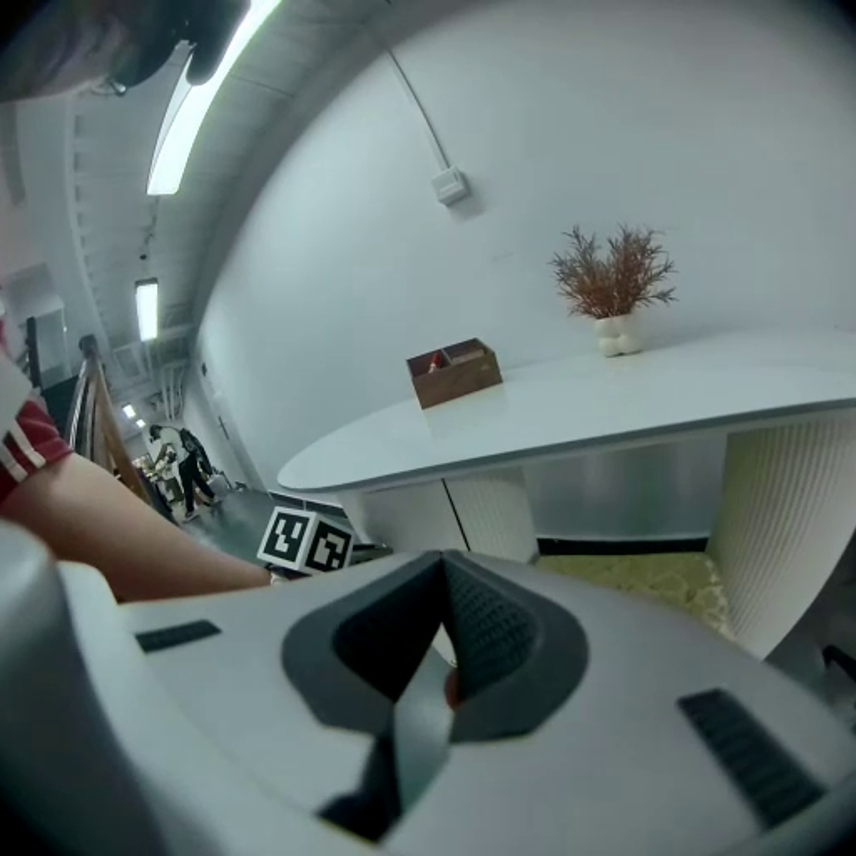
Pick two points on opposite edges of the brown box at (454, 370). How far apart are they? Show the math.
Real span ≈ 18.9 cm
Endpoints: (414, 384), (495, 357)
Apparent span = √((495 − 414)² + (384 − 357)²) = 85 px
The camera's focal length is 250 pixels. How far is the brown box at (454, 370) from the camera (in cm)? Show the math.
Distance from the camera = focal length × real span ÷ apparent span = 250 × 18.9 ÷ 85 = 55.6 cm
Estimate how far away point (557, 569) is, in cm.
43.0
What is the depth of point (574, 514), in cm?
80.6
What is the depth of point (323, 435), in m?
1.44
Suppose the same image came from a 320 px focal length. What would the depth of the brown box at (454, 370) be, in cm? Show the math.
Distance from the camera = focal length × real span ÷ apparent span = 320 × 18.9 ÷ 85 = 71.2 cm
